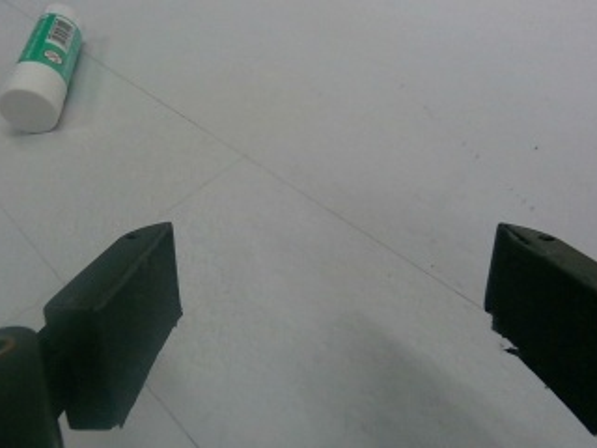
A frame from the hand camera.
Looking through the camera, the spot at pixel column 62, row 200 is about 177 millimeters away.
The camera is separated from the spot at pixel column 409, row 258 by 156 millimeters.
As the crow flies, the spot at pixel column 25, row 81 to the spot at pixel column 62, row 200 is 65 millimeters.
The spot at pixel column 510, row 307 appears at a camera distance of 89 millimeters.
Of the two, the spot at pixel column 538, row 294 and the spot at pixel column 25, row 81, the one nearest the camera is the spot at pixel column 538, row 294.
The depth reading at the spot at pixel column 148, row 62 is 245 millimeters.
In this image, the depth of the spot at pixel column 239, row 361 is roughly 132 millimeters.
